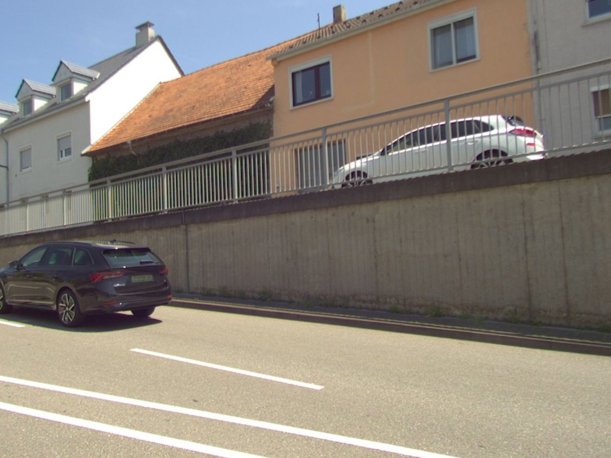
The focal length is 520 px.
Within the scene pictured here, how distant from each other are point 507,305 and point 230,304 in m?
5.15

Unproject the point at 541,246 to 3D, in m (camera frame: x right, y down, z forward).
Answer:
(3.53, 0.26, 8.54)

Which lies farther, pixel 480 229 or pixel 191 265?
pixel 480 229

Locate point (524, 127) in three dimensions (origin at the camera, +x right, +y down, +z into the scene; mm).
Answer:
(3867, -1783, 10079)

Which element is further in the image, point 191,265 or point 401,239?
point 401,239

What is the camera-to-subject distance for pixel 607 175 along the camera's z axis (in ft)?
26.7

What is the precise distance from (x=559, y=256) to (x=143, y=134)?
62.9ft

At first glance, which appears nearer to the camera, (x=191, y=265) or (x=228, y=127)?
(x=191, y=265)

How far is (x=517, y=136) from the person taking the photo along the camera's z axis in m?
9.91

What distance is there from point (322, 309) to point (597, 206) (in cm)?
464

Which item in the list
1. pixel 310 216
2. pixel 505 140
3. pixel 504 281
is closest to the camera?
pixel 504 281

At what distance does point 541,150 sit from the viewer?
10051mm

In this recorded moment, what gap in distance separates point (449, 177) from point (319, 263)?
2.96m

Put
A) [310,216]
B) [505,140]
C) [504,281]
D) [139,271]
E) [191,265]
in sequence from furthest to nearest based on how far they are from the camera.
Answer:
[310,216] → [505,140] → [504,281] → [191,265] → [139,271]

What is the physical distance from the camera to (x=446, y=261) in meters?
9.29

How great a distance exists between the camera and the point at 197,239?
12491mm

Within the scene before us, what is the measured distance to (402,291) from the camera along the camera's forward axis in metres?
9.69

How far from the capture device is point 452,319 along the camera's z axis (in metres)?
9.00

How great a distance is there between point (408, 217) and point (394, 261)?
2.64ft

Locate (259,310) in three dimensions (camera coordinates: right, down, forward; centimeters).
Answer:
(-90, 152, 1002)

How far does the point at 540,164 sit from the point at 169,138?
17.5 m

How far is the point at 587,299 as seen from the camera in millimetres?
8194

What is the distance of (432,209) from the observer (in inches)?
372
